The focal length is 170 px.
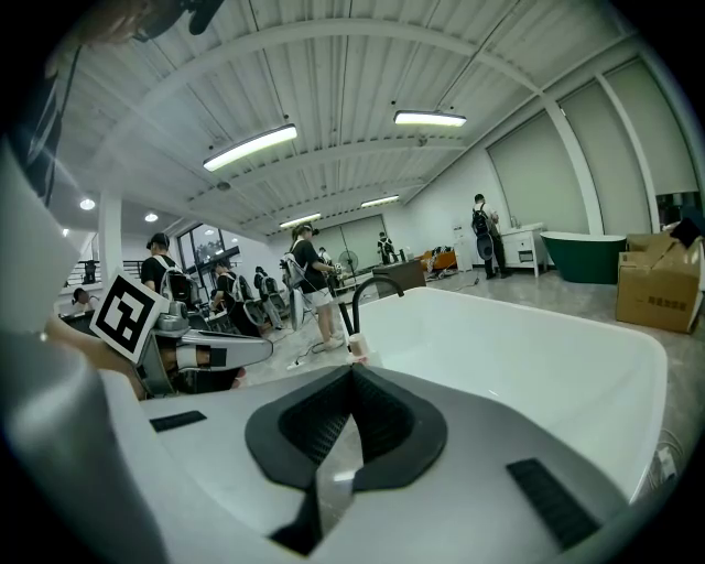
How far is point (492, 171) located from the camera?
2294 mm

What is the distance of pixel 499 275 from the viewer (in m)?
2.457

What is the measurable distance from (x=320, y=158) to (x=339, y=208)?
2.085 metres

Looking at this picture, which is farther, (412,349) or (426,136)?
(426,136)

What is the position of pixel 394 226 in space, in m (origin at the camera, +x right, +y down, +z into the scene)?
(1.178, -1.591, 4.578)

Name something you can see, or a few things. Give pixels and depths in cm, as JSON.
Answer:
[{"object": "bottle", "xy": [359, 346], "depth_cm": 27.1}]

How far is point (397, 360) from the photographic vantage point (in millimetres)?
1205

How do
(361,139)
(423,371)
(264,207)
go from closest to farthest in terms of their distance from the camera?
(423,371), (361,139), (264,207)

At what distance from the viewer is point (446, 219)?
396.3cm

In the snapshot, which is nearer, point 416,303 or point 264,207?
point 416,303

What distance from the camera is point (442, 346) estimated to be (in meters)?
1.049

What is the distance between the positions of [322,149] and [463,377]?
3.256 metres

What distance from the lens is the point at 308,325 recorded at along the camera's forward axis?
116.21 inches

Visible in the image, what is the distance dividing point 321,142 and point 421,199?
364.4 centimetres

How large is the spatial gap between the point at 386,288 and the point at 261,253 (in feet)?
11.963

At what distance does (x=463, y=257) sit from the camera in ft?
11.796

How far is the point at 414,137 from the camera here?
2326 mm

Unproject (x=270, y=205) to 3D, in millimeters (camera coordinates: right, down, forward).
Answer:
(-1953, -1785, 3459)
